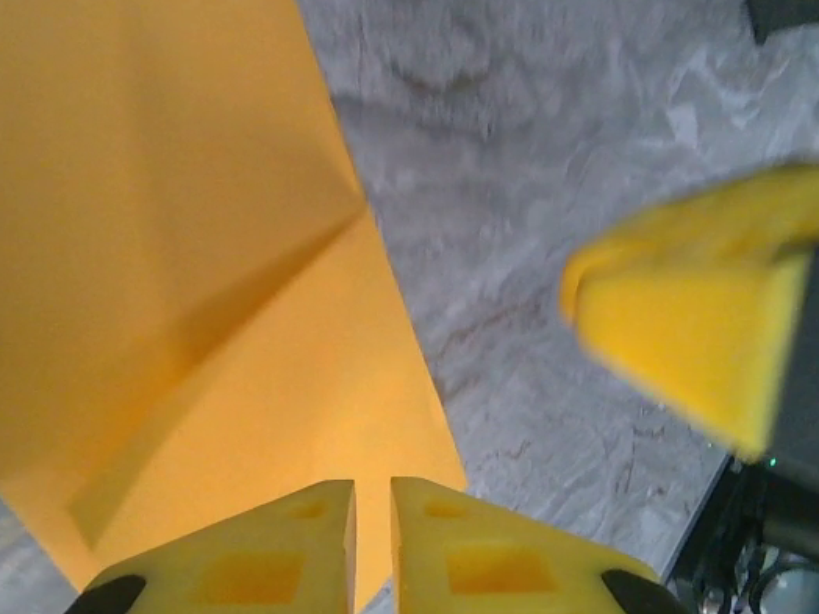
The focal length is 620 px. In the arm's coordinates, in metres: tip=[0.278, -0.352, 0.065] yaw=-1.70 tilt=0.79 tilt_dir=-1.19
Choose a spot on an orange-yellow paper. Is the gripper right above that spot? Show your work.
Orange-yellow paper: at (122, 272)
Going straight down, the gripper lands at: (211, 428)
Error right in the image ≈ -0.018 m
Error up in the image ≈ 0.035 m
Image right, in the arm's axes = (cos(yaw), sin(yaw)) = (cos(-1.70), sin(-1.70)) = (-0.129, -0.992)
Image up, in the arm's axes = (-sin(yaw), cos(yaw)) = (0.992, -0.129)
Move = error right * image right + error up * image up = -0.018 * (-0.129, -0.992) + 0.035 * (0.992, -0.129) = (0.037, 0.013) m
New position = tip + move = (0.278, -0.352) + (0.037, 0.013) = (0.315, -0.339) m
Distance to move = sqrt(0.037^2 + 0.013^2) = 0.039 m
Lined up (within 0.02 m)? 0.039 >= 0.02, so no
